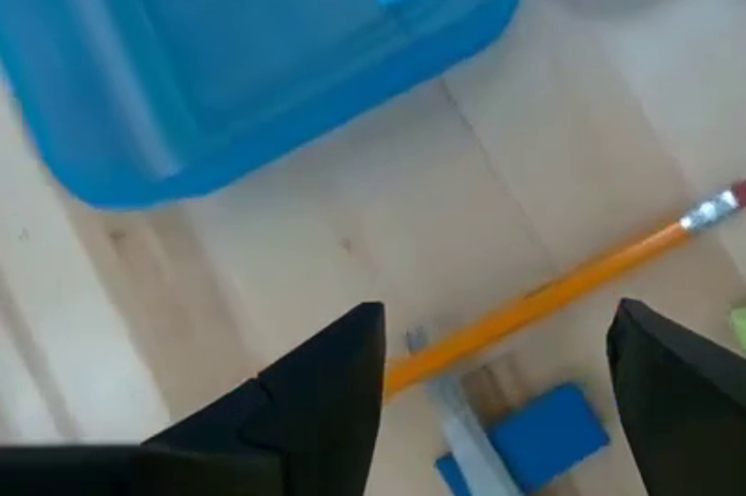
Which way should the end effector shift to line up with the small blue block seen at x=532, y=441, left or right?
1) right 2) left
1) right

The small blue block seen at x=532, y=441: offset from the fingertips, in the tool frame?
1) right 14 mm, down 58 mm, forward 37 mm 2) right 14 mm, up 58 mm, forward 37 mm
1) right 14 mm, down 58 mm, forward 37 mm

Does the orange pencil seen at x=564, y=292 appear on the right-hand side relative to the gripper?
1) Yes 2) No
1) Yes

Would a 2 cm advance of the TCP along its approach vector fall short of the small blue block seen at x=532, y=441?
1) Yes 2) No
1) Yes

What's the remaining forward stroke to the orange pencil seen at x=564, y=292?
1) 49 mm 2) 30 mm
1) 49 mm

